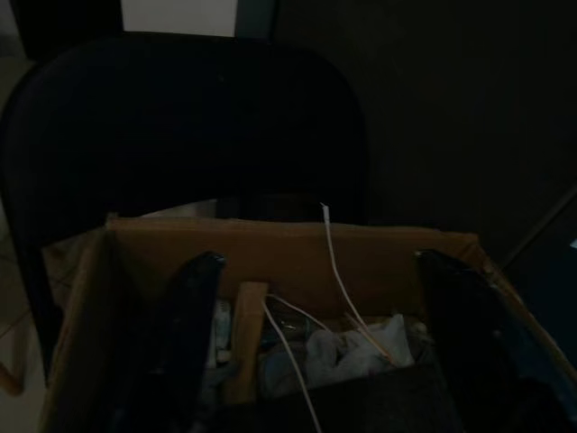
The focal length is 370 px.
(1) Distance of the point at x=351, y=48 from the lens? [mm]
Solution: 475
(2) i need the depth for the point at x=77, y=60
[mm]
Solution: 320
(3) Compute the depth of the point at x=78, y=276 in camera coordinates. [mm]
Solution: 292
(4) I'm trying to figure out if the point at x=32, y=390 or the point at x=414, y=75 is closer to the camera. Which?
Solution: point at x=414, y=75
